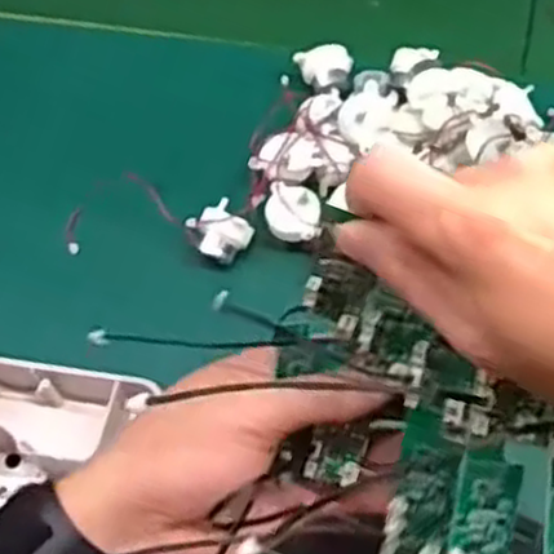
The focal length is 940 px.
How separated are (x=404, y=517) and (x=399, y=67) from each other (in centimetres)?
33.7

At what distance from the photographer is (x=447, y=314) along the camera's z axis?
29.4cm

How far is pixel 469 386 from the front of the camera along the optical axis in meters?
0.322

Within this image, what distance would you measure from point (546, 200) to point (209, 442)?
0.516 feet

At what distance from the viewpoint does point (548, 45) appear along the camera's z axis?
25.80 inches

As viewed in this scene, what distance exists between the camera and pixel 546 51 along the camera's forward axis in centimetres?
65.3

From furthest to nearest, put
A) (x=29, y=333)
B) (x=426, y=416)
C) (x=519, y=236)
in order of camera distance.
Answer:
(x=29, y=333) → (x=426, y=416) → (x=519, y=236)

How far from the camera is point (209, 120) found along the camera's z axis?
0.732 metres

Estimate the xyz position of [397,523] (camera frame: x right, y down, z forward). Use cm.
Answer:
(4.7, 9.5, 36.0)

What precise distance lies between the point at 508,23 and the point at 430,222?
1.459ft

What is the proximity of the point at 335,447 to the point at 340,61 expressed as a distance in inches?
12.33

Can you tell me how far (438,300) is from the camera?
29.5cm

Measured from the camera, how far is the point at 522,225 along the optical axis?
26.5 centimetres

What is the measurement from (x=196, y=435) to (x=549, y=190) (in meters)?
0.162

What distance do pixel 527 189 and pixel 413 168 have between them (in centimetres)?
3.5

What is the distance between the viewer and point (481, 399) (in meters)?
0.319

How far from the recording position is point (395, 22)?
689 mm

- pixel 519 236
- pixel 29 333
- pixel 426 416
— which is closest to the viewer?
pixel 519 236

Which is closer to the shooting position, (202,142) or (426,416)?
(426,416)

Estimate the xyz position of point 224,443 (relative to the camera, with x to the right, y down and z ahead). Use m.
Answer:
(-0.019, 0.062, 0.352)

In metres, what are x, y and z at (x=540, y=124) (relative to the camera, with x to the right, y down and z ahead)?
(0.166, -0.096, 0.575)

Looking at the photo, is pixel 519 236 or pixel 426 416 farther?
pixel 426 416

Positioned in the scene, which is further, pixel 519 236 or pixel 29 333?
pixel 29 333
